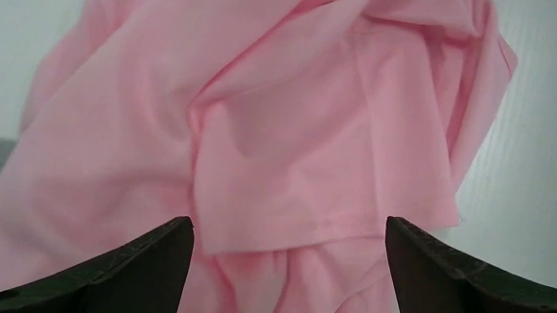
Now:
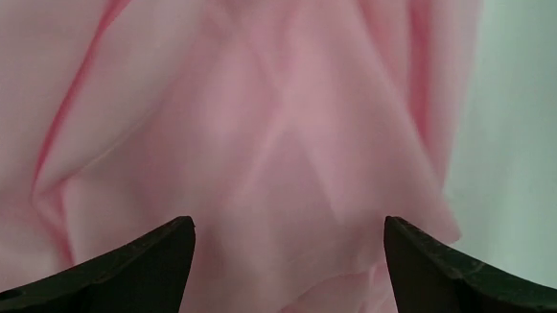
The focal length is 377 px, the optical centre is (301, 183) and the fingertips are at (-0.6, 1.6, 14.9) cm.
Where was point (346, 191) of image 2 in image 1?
[388, 172]
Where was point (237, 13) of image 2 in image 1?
[353, 48]
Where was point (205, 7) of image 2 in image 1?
[341, 35]
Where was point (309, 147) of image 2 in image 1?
[374, 137]
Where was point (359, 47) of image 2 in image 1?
[424, 90]
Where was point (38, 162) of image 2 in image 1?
[206, 84]
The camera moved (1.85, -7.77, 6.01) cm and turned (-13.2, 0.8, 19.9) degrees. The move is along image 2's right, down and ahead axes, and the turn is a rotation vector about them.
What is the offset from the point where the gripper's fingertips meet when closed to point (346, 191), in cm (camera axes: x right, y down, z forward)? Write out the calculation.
Same point in image 1: (388, 172)
Lens distortion: small
With the camera's turn undone = (388, 172) rotated by (13.2, -0.8, -19.9) degrees = (361, 55)
Parallax in y = 55 − 191 = -136 px
Pixels from centre = 55 − 183 = -128 px
Depth = (focal length × move down − pixels from centre × move ahead) ÷ parallax = (377 × (-7.77) − (-128) × 6.01) ÷ (-136) = (-2929.29 − (-769.28)) ÷ (-136) = -2160.01 ÷ (-136) = 15.9 cm
Right of the camera = (x − centre x) × depth ÷ focal length = (346 − 301) × 15.9 ÷ 377 = 1.9 cm
Down from the camera = (y − centre y) × depth ÷ focal length = (191 − 183) × 15.9 ÷ 377 = 0.3 cm
Offset = (right, down, depth) − fingertips = (1.9, 0.3, 15.9) − (-0.6, 1.6, 14.9) = (2.5, -1.3, 1.0) cm
If I closed now, would that point be between the fingertips? no
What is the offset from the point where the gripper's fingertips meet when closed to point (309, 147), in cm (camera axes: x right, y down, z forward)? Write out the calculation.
Same point in image 1: (374, 137)
Lens distortion: small
With the camera's turn undone = (374, 137) rotated by (13.2, -0.8, -19.9) degrees = (336, 23)
Parallax in y = 23 − 147 = -124 px
Pixels from centre = 23 − 183 = -160 px
Depth = (focal length × move down − pixels from centre × move ahead) ÷ parallax = (377 × (-7.77) − (-160) × 6.01) ÷ (-124) = (-2929.29 − (-961.6)) ÷ (-124) = -1967.69 ÷ (-124) = 15.9 cm
Right of the camera = (x − centre x) × depth ÷ focal length = (309 − 301) × 15.9 ÷ 377 = 0.3 cm
Down from the camera = (y − centre y) × depth ÷ focal length = (147 − 183) × 15.9 ÷ 377 = -1.5 cm
Offset = (right, down, depth) − fingertips = (0.3, -1.5, 15.9) − (-0.6, 1.6, 14.9) = (0.9, -3.1, 1.0) cm
If I closed now, would that point be between the fingertips? no
